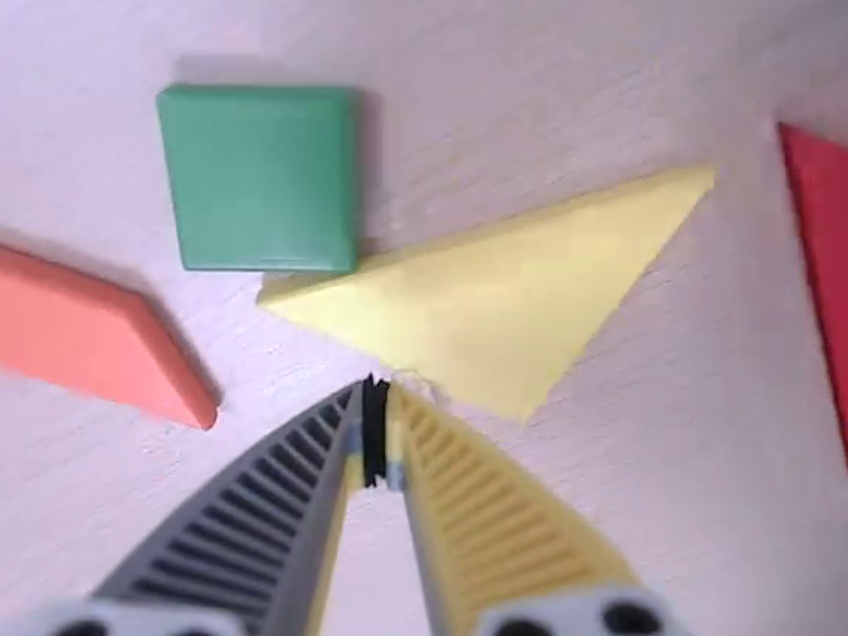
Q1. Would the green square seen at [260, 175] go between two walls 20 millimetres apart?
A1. No.

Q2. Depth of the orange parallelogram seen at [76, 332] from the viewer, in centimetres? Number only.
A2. 13.9

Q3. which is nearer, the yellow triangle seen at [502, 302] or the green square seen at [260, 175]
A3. green square

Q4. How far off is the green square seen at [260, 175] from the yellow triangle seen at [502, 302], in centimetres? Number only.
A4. 5.6

